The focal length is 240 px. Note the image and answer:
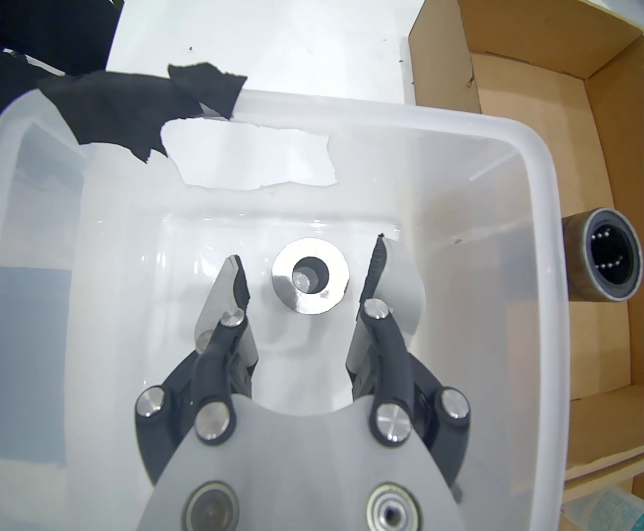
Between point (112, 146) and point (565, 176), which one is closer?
point (112, 146)

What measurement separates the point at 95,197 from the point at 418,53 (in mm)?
256

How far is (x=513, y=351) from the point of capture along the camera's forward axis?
88mm

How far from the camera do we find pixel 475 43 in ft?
0.641

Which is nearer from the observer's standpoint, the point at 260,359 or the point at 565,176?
the point at 260,359

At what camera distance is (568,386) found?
73 mm

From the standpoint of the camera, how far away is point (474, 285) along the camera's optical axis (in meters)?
0.111

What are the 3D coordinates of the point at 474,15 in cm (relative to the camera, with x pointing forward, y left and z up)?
(17.3, -12.8, 19.0)

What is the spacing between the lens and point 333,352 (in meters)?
0.163

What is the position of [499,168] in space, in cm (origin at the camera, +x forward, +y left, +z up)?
(9.5, -7.6, 3.5)

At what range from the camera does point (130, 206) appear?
154 millimetres

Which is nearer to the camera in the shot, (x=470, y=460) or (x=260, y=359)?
(x=470, y=460)

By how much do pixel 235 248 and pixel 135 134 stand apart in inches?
3.54

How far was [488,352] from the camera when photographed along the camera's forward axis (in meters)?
0.100

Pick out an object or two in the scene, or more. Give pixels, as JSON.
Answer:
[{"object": "shiny metal ring", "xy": [310, 282]}, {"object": "clear plastic bin", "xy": [539, 210]}, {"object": "bearing", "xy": [602, 261]}]

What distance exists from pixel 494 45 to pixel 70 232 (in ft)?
1.179

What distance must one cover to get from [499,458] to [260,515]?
0.334ft

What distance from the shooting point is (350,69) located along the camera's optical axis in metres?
0.196
